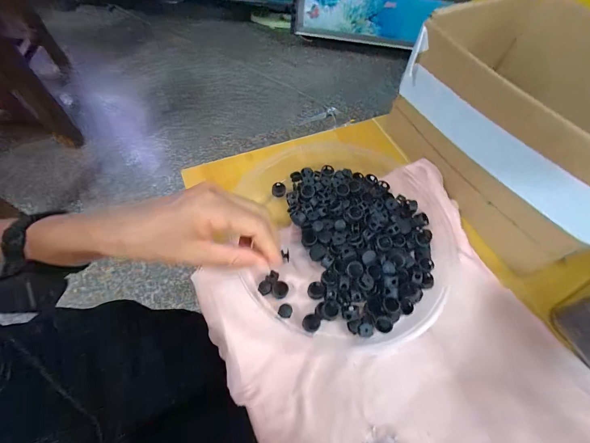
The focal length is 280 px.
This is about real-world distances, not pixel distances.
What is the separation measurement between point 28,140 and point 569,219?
4.635 ft

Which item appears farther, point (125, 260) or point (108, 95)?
point (108, 95)

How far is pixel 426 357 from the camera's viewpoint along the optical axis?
10.47 inches

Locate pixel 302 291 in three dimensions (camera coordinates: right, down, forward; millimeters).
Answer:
(8, 74, 294)

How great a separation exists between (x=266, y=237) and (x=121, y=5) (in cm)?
186.8

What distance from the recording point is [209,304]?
0.290 meters

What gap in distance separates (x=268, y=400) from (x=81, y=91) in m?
1.449

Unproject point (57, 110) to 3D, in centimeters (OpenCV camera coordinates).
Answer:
(-80.0, -37.5, 93.1)

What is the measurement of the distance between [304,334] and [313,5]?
58.15 inches

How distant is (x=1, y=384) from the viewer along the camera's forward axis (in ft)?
0.883

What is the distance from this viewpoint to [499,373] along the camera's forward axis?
257 millimetres

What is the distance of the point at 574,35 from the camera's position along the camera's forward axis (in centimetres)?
36.8

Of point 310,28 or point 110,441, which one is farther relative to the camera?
point 310,28

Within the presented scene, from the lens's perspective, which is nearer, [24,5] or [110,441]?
[110,441]

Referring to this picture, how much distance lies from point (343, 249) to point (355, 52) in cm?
146.1

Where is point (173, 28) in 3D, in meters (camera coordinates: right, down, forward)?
(-0.644, -1.029, 1.472)

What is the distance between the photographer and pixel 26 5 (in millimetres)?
1077

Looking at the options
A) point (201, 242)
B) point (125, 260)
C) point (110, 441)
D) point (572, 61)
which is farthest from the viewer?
point (125, 260)

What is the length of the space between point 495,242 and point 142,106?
132.5 centimetres

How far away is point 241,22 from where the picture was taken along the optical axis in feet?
4.948

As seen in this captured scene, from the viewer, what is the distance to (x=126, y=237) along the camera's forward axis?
20.6 cm

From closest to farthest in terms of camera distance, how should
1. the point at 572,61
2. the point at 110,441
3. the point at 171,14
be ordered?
1. the point at 110,441
2. the point at 572,61
3. the point at 171,14

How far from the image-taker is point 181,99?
46.77 inches
